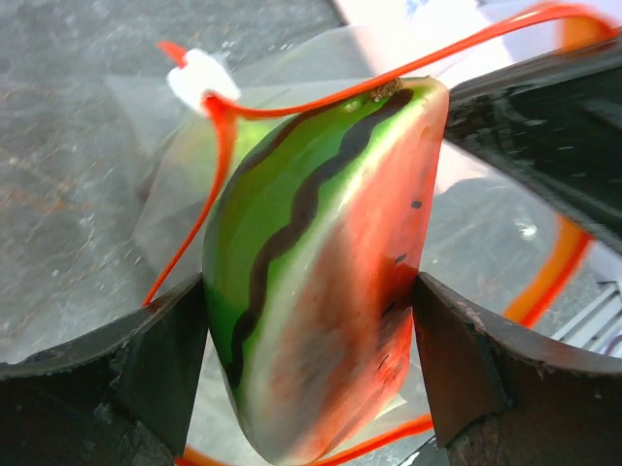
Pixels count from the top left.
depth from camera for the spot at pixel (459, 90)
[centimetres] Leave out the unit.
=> 10.2
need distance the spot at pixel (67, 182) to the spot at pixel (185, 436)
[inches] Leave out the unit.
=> 8.8
